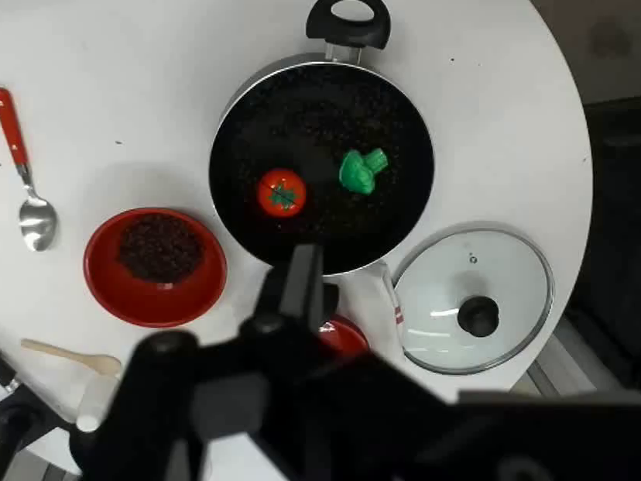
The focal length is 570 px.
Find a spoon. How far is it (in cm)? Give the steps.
Pixel: (39, 218)
Edges: (11, 96), (44, 249)
Apparent span = √((44 − 11)² + (249 − 96)²) = 157 px
Actual span ≈ 18.2 cm
Distance from the camera = focal length × actual span / apparent span = 570 × 18.2 / 157 = 66.1 cm
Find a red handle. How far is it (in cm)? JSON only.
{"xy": [1, 94], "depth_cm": 61.2}
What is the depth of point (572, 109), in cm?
72.2
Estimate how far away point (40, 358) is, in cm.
74.0
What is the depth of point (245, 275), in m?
0.741
